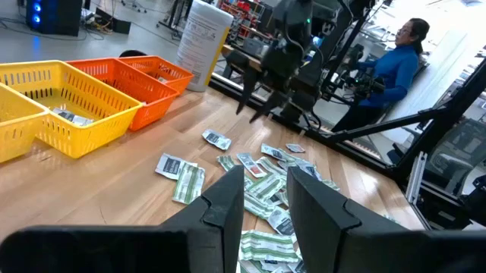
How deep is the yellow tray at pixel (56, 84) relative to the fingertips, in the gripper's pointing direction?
28.1 centimeters
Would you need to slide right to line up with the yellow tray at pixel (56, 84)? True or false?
False
